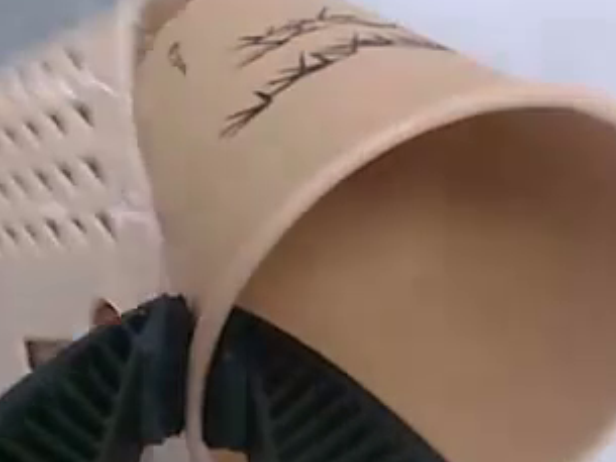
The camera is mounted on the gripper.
Say how far point (x=522, y=47) is from point (x=9, y=414). Measure in cm. No need to be exact. Spell it out.

thirty-nine centimetres

how far is point (x=269, y=422) from point (x=47, y=75) in real life
Measure in cm. No need to be exact. Spell it out.

eighteen centimetres

How far is point (x=198, y=422) located from point (x=55, y=206)? Measure in cm. No need to be exact. Spell it out.

fifteen centimetres

Which of the two, point (x=47, y=75) or point (x=522, y=47), is further from the camera?

point (x=522, y=47)

what is distance of point (x=9, y=414) to the camera
Measure in cm. No need to be exact. Spell it out.

ten centimetres

